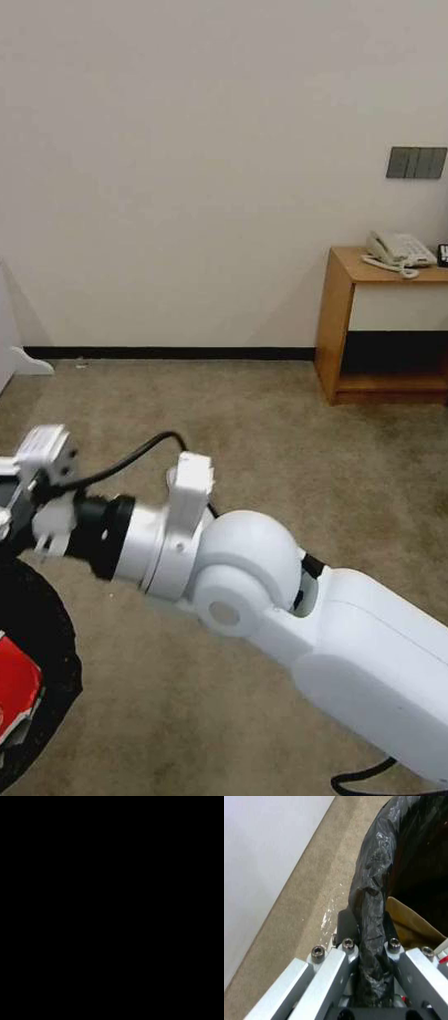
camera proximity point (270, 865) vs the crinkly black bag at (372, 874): crinkly black bag at (372, 874)
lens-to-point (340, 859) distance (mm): 717
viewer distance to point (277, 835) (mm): 516
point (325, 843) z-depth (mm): 758
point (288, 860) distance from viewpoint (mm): 615
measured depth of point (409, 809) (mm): 128
